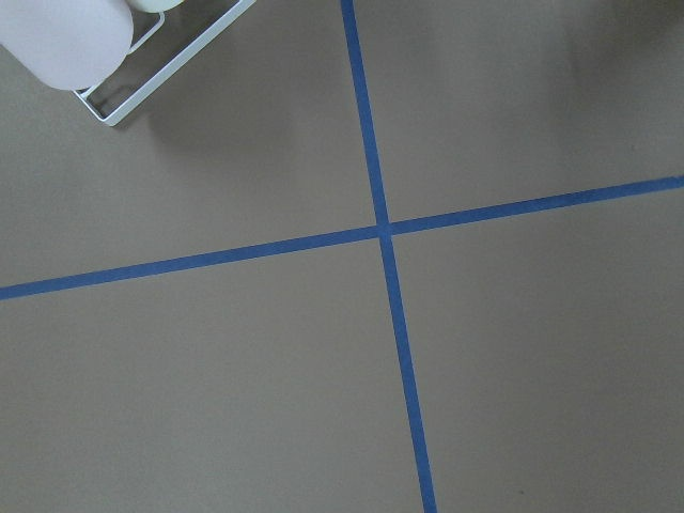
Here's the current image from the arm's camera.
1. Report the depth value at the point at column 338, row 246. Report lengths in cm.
Its depth is about 39.4 centimeters.
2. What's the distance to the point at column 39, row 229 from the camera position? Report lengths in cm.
The camera is 40.1 centimeters from the point at column 39, row 229.
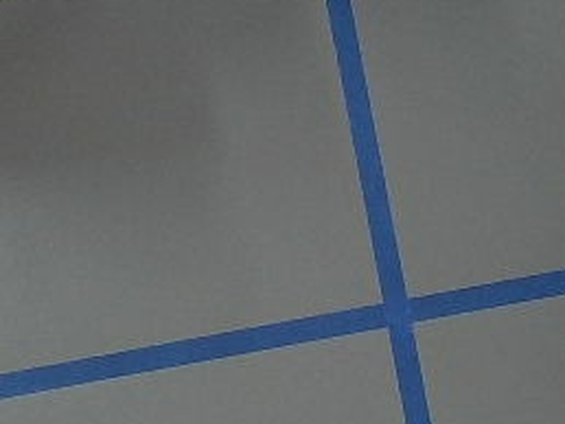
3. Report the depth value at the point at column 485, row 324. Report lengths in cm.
Its depth is about 40.1 centimeters.
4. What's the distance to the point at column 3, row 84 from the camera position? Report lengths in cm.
The camera is 43.8 centimeters from the point at column 3, row 84.
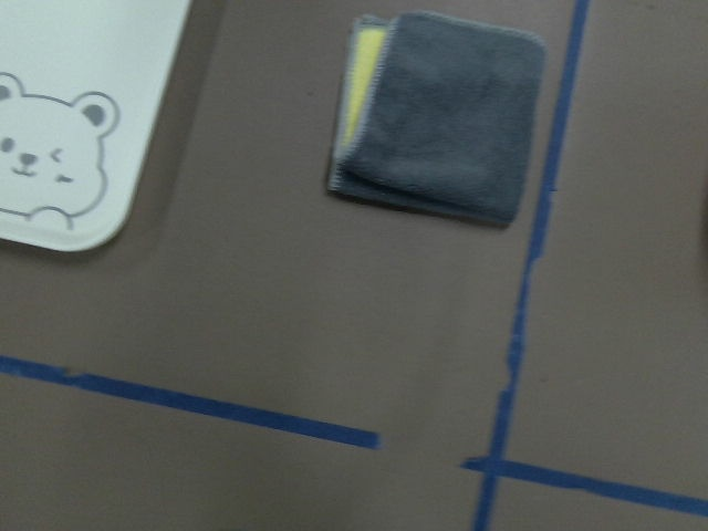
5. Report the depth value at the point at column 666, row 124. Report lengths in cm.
Its depth is about 34.7 centimeters.
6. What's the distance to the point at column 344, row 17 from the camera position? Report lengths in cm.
The camera is 34.6 centimeters from the point at column 344, row 17.
